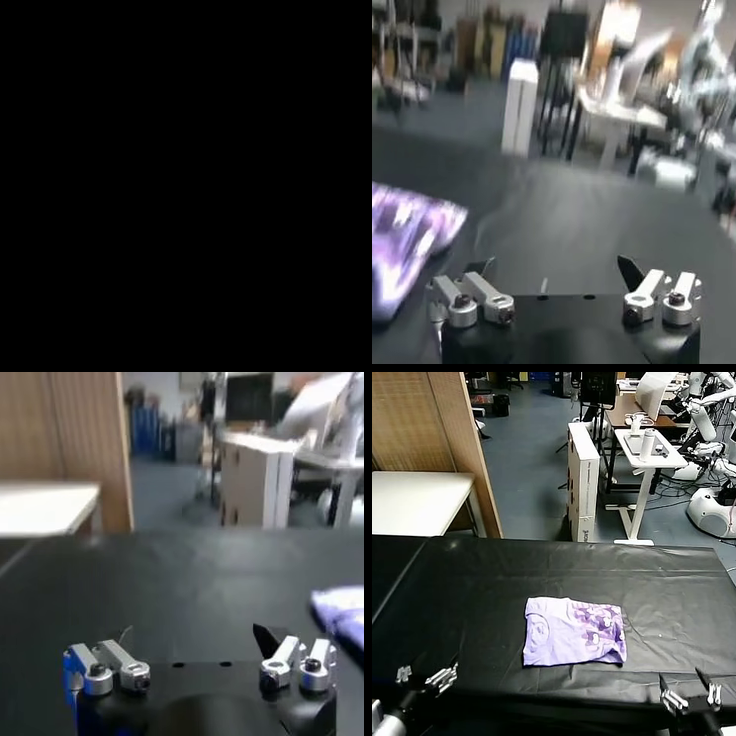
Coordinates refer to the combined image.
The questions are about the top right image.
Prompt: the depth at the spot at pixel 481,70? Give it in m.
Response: 6.30

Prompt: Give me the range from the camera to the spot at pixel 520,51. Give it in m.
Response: 6.59

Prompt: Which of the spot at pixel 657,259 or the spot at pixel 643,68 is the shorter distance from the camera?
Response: spot at pixel 657,259

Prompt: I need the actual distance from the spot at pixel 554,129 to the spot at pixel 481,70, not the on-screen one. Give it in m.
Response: 3.14

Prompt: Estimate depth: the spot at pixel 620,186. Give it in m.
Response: 0.65

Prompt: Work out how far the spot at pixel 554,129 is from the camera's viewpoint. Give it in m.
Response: 3.94

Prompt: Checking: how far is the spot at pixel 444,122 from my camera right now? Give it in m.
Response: 3.64

